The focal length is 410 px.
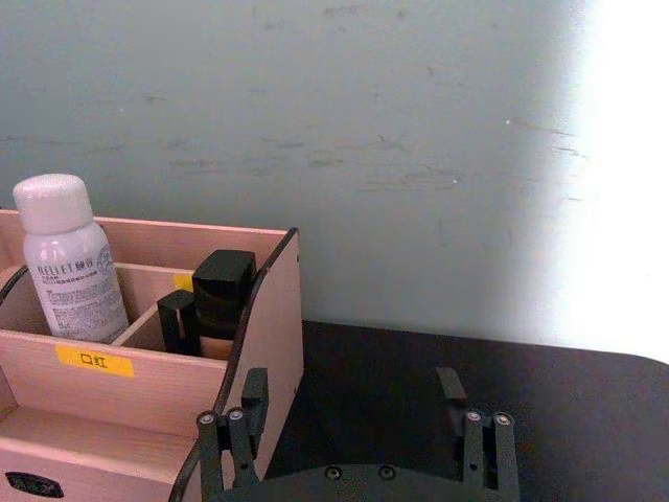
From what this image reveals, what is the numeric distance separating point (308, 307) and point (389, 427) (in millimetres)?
168

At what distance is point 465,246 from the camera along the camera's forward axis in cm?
38.7

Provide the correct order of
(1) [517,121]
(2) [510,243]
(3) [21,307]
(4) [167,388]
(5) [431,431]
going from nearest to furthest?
(4) [167,388], (3) [21,307], (5) [431,431], (1) [517,121], (2) [510,243]

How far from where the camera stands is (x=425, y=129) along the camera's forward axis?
1.150ft

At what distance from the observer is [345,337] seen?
0.412 metres

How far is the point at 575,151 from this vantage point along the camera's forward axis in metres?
0.337

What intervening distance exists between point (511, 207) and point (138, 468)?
335 mm

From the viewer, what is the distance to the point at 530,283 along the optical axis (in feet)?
1.284

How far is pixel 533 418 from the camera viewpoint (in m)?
0.321

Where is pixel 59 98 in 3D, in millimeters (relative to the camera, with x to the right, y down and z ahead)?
(-266, -149, 397)

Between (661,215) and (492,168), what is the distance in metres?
0.147

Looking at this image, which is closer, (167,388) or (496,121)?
(167,388)

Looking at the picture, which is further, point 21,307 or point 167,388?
point 21,307

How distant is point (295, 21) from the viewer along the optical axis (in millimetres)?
333

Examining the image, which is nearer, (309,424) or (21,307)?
(21,307)

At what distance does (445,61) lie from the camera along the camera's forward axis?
326mm

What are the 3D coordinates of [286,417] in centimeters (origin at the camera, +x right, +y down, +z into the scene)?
(-3.5, 13.0, 32.0)

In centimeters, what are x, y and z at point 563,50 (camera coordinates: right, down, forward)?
(17.6, -15.2, 31.0)

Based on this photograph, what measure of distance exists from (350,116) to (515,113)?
13.6 cm

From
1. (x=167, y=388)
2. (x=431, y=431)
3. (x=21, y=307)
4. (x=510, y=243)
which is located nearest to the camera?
(x=167, y=388)

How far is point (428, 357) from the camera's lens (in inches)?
15.10

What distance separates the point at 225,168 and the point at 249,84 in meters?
0.083

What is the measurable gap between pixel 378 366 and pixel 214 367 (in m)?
0.190
